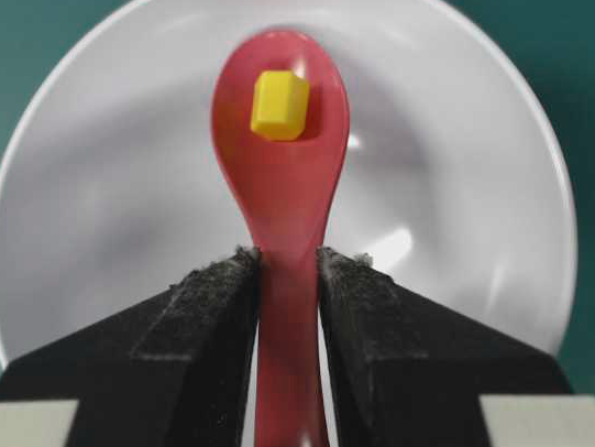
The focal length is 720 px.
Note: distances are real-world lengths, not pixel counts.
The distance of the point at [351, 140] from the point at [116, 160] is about 3 inches.
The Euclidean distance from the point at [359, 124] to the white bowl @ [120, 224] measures 3 inches.
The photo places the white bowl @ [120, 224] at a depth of 9 inches.
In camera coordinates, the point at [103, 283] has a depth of 9 inches.
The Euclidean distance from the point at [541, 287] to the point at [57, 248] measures 5 inches.
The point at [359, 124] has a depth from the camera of 9 inches.
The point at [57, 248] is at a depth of 8 inches.
